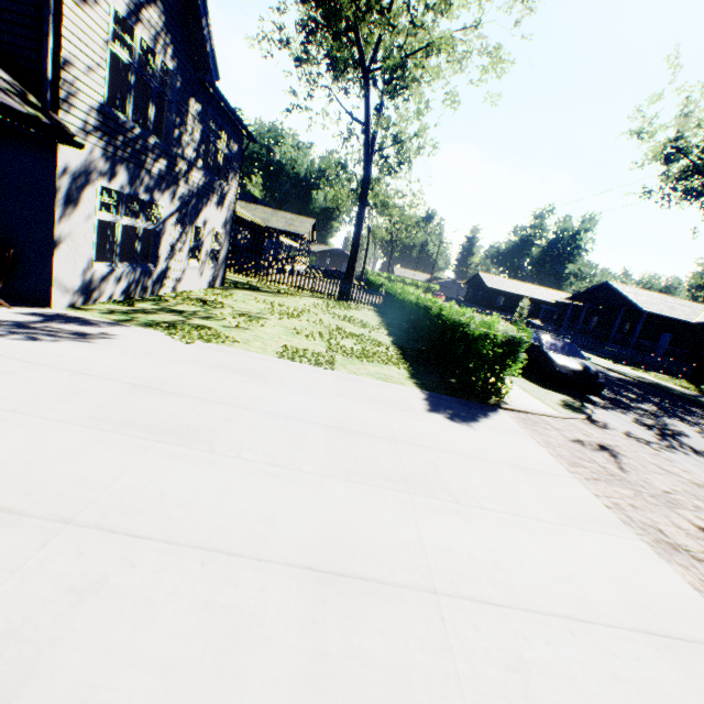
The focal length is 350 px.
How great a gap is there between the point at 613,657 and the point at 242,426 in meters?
4.07

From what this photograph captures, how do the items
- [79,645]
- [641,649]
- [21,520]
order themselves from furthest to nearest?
[641,649] → [21,520] → [79,645]

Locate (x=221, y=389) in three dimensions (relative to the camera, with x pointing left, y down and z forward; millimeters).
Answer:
(2029, 591, 5480)

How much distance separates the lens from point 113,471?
3.22 meters

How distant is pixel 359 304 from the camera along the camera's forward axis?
2488 centimetres

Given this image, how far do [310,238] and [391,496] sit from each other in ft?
150

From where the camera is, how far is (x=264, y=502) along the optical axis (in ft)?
10.8

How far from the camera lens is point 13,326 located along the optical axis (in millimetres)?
6027

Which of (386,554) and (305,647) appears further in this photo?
(386,554)

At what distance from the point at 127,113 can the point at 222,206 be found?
644 cm

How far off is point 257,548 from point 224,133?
15.6 m

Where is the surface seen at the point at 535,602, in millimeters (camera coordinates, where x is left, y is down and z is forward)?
(-1503, 2054, 2889)

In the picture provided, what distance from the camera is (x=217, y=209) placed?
576 inches

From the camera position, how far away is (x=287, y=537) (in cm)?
295

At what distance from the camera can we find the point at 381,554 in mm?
2996

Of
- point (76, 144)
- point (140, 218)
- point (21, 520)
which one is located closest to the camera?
point (21, 520)

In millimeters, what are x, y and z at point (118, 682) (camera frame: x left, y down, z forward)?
(1183, 1673, 1781)

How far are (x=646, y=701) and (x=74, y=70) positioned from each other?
11370 mm

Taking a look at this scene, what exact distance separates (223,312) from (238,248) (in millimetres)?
21319

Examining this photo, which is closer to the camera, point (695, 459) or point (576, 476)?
point (576, 476)

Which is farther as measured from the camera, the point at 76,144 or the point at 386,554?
the point at 76,144

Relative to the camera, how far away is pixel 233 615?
223 cm

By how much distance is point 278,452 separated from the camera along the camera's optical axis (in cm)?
415
